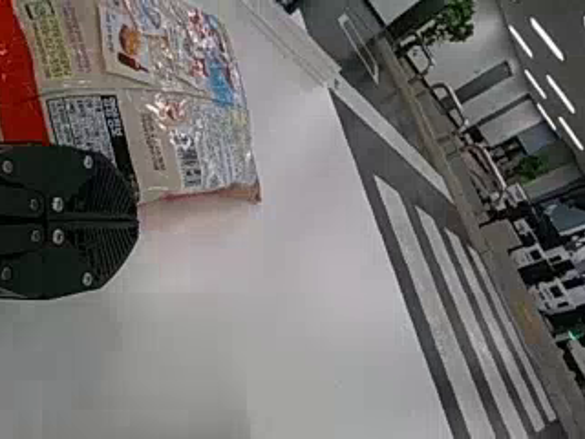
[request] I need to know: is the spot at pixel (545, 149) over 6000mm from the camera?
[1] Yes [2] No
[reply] [1] Yes
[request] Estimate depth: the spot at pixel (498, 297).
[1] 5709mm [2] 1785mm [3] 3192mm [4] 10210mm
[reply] [1] 5709mm
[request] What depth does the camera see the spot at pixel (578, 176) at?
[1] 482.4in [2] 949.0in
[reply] [1] 482.4in
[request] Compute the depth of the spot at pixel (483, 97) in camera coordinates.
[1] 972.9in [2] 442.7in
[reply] [2] 442.7in
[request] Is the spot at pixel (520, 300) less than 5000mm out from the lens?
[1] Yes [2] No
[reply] [2] No
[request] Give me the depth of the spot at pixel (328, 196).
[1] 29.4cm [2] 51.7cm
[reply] [2] 51.7cm
